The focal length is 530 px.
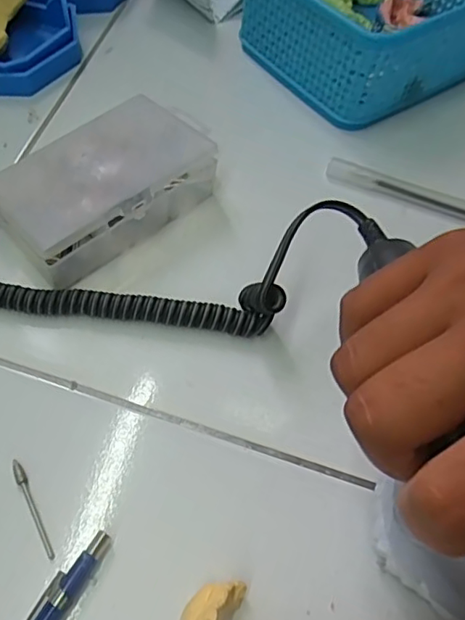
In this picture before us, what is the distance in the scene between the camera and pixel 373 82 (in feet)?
1.12

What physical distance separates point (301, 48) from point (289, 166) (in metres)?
0.08

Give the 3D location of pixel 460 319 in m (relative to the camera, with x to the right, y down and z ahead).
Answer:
(0.061, 0.003, 0.166)

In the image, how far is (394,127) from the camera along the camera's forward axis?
36.9 cm

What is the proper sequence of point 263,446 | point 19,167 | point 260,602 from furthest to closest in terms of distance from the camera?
point 19,167
point 263,446
point 260,602

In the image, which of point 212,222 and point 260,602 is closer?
point 260,602

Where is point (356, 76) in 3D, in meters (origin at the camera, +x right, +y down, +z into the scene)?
(0.066, -0.135, 0.334)

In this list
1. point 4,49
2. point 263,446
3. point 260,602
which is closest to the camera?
point 260,602

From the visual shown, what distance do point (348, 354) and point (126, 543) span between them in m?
0.12

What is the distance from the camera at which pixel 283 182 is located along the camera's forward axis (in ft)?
1.11

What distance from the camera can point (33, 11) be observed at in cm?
37.7

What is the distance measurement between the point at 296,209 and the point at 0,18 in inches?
10.11

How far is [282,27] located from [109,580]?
0.34 metres

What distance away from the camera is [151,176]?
28.5 centimetres

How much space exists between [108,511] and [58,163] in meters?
0.19

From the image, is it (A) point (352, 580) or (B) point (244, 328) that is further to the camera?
(B) point (244, 328)

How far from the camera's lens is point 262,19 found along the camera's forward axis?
1.214ft

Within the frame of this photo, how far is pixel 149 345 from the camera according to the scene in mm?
268

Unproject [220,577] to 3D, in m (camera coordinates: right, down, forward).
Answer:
(-0.007, 0.109, 0.218)

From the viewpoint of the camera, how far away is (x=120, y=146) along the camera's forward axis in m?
0.29

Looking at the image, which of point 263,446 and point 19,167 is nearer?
point 263,446

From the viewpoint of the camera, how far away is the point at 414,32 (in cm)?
31.9

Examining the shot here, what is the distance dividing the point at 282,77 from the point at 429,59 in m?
0.09
